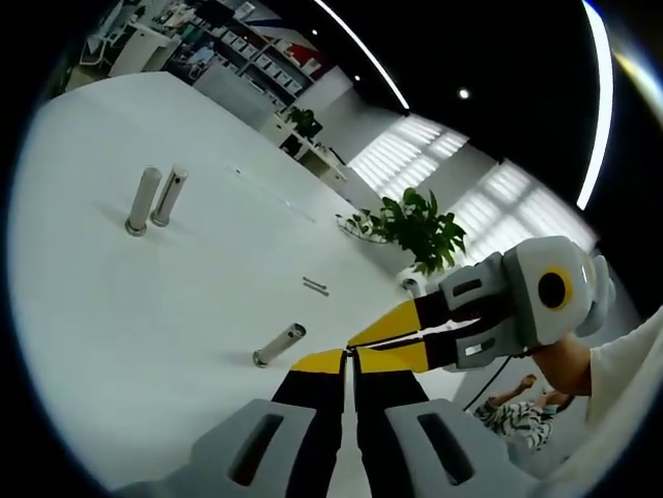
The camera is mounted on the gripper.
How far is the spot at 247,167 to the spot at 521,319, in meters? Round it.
~0.58 m
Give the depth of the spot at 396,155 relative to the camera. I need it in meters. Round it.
~3.58 m
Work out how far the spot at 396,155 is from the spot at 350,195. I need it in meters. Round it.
~1.12 m
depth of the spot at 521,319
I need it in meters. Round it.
~0.12 m
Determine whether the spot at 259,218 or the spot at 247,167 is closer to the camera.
the spot at 259,218
